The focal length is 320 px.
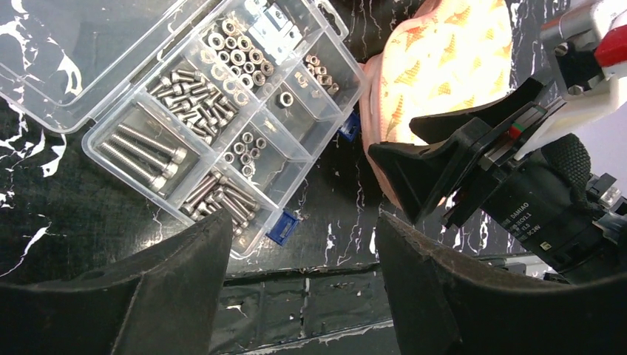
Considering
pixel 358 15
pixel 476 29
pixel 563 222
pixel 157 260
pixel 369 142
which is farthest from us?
pixel 476 29

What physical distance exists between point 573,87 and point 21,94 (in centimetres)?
29.9

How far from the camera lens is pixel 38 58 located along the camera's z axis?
19.4 cm

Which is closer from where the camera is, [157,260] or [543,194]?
[157,260]

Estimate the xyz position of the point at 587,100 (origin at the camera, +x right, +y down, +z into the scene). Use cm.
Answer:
(12.9, -3.7, 14.6)

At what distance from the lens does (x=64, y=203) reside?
20.5 centimetres

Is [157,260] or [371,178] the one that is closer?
[157,260]

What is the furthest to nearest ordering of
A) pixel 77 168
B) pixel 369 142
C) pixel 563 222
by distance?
1. pixel 369 142
2. pixel 77 168
3. pixel 563 222

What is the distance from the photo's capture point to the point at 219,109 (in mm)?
256

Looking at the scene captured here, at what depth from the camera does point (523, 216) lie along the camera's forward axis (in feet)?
0.63

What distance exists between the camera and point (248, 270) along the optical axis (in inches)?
11.13

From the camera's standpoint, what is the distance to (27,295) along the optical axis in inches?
1.66

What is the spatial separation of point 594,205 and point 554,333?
176 mm

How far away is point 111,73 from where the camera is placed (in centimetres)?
21.6

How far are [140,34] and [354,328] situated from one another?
0.35m

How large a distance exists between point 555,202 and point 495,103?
0.08 m

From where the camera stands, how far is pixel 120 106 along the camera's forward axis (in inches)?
7.62

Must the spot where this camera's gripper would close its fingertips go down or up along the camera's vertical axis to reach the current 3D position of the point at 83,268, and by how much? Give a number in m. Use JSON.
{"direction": "down", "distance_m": 0.042}

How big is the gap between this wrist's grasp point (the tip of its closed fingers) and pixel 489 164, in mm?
108

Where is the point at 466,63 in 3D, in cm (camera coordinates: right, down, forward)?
(18.7, -13.8, 37.3)

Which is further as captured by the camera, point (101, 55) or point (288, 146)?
point (288, 146)

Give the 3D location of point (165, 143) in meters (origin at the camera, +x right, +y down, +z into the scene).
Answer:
(-0.102, -0.026, 0.229)

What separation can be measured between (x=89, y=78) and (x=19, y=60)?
3.5 cm

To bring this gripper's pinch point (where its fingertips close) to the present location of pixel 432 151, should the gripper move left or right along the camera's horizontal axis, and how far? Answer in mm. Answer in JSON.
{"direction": "right", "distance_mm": 82}

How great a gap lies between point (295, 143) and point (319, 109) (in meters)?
0.07

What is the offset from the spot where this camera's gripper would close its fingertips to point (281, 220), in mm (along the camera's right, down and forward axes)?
(-20, 16, 118)

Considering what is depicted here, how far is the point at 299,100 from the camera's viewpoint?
303mm
